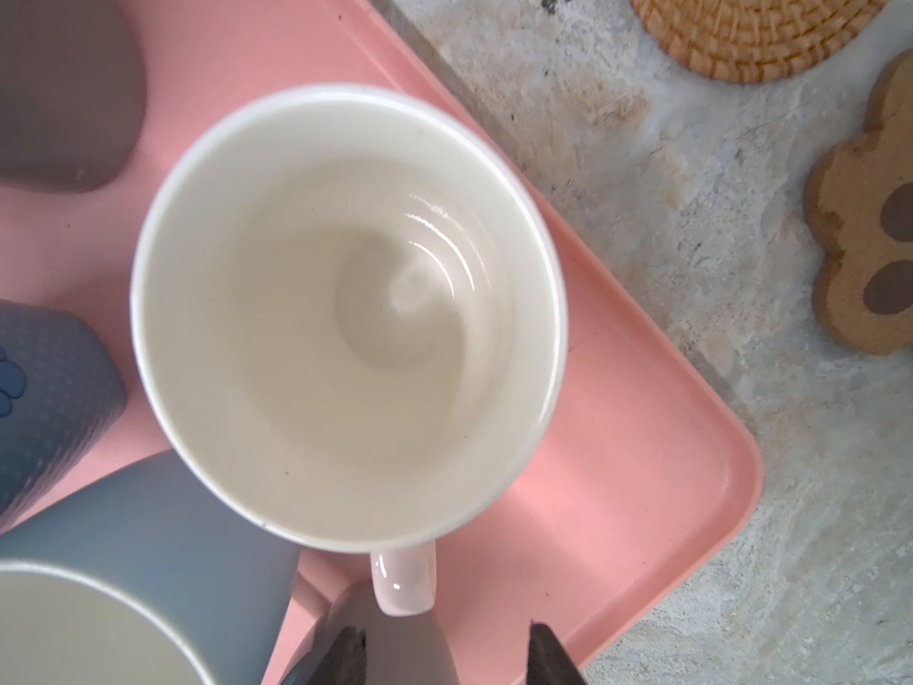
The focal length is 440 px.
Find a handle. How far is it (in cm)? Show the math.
Location: (404, 581)
Edges: (373, 584), (435, 576)
Size in the image = √((435 - 373)² + (584 - 576)²) = 63 px
Actual size ≈ 1.6 cm
Depth = focal length × actual size / size in the image = 440 × 1.6 / 63 = 11.2 cm
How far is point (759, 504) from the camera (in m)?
0.21
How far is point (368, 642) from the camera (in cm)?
15.8
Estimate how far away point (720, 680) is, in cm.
23.8
